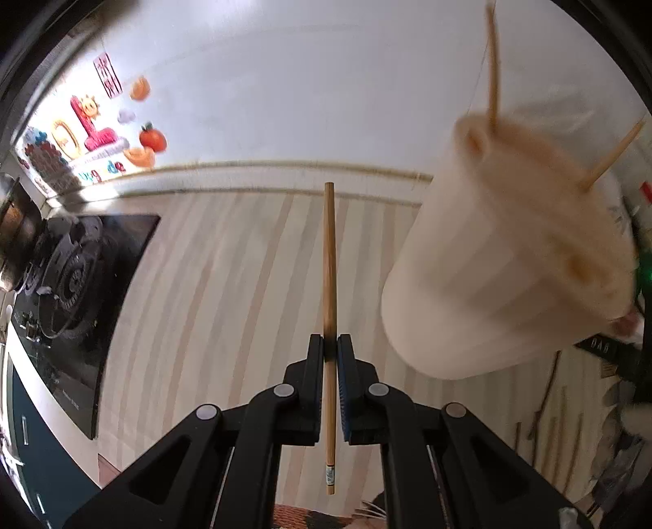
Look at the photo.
Of the spot at 147,206 and the spot at 507,439, the one in front from the camera's view is the spot at 507,439.
Of the spot at 489,295 and the spot at 287,88, the one in front from the camera's view is the spot at 489,295.
Of the spot at 329,287 and the spot at 354,180, the one in front from the camera's view is the spot at 329,287.
From the viewpoint of this photo, the spot at 351,246 is 12 inches away.
From the spot at 329,287 to the spot at 351,246 it is 7 inches.
The actual distance between the spot at 489,295 and the spot at 287,88 is close to 11 inches.
